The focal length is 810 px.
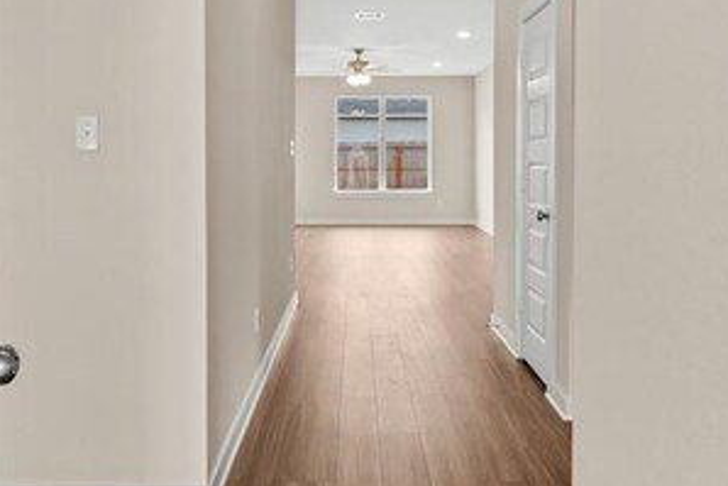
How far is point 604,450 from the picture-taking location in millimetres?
2063

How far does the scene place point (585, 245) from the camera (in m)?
2.19

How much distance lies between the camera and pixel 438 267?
28.5 feet

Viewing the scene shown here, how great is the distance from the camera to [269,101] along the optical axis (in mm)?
4487

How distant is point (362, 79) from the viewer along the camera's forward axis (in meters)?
10.5

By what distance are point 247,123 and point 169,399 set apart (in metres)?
1.44

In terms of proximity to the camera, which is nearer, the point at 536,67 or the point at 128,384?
the point at 128,384

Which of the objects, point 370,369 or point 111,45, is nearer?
point 111,45

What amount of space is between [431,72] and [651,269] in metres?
11.5

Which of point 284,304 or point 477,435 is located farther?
point 284,304

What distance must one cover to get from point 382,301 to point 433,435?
3.20m

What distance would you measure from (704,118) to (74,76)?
1.95 m

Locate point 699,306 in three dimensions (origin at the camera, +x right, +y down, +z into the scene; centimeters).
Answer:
(61, 11, 150)

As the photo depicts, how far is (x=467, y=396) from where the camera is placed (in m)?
4.00

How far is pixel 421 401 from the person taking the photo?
392cm

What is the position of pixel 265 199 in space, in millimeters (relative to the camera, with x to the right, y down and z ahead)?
(-524, -237, 4250)

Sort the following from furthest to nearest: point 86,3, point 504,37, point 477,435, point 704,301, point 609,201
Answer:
point 504,37 > point 477,435 > point 86,3 > point 609,201 > point 704,301

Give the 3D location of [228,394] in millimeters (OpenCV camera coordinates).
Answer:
(-515, 570, 3090)

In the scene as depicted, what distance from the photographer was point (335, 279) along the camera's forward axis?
776 cm

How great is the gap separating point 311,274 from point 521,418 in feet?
15.0

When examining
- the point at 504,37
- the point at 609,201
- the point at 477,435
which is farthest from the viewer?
the point at 504,37

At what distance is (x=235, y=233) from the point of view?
3.30m

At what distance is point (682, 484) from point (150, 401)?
171 cm
